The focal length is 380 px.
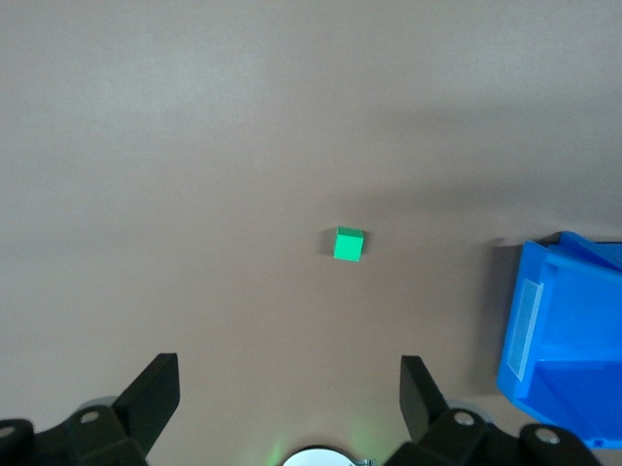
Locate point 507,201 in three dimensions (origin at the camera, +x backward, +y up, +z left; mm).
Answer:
(-509, 49, -263)

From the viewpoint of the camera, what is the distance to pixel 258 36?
44.6cm

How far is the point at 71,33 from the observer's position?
0.449 metres

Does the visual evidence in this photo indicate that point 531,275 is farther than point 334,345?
No

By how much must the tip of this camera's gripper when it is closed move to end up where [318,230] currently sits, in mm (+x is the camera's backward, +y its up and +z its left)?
(-364, 71, -16)

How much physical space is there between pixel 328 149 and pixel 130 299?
37.2 centimetres

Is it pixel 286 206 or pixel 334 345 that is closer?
pixel 286 206

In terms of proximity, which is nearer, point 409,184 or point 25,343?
point 409,184

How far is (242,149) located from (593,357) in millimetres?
623

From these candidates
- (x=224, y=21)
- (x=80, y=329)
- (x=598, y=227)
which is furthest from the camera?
(x=80, y=329)

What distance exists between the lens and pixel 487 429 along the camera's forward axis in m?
0.101

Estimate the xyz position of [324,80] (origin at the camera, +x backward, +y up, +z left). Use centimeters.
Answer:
(-46.2, 19.4, -1.2)

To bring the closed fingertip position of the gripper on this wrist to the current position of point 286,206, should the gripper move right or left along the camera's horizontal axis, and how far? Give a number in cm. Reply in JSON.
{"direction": "left", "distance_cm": 2.8}

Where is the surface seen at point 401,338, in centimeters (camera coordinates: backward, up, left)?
(-58.5, -15.7, -13.6)

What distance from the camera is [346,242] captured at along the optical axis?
513 mm

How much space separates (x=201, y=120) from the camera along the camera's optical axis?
48.0 cm

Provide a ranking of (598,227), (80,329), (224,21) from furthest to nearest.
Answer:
1. (80,329)
2. (598,227)
3. (224,21)

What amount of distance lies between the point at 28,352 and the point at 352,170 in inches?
23.40

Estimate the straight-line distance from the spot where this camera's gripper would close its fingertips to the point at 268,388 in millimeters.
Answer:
499

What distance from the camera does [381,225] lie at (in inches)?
20.65

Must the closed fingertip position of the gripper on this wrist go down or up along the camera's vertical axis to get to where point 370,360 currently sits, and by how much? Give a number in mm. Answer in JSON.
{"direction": "down", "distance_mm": 135}

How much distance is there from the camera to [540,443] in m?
0.093

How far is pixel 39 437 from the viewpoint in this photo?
0.339 ft

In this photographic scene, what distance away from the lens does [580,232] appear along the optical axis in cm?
52.0

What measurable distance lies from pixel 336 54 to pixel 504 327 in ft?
1.520

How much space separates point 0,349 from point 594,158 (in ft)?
3.041

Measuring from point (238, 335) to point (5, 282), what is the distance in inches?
14.17
